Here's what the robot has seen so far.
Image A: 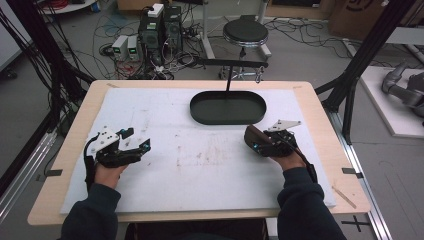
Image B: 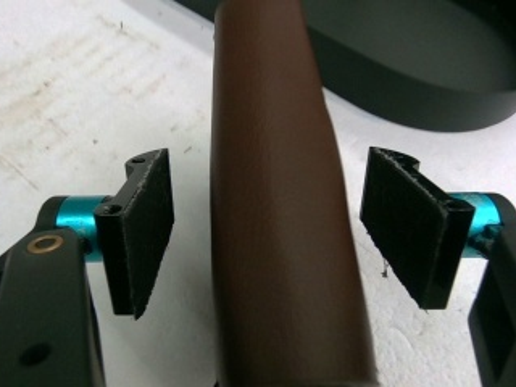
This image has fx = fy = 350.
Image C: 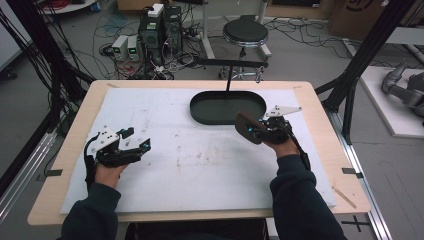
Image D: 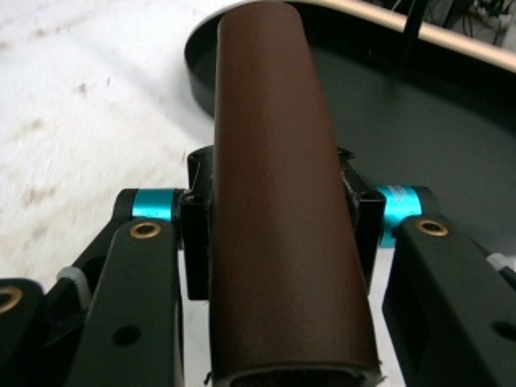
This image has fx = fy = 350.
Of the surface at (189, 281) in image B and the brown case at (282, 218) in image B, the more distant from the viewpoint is the surface at (189, 281) in image B.
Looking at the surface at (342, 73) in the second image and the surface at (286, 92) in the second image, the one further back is the surface at (342, 73) in the second image.
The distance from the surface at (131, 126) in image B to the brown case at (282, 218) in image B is 125mm.
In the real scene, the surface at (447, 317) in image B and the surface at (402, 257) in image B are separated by 72mm, point to point.
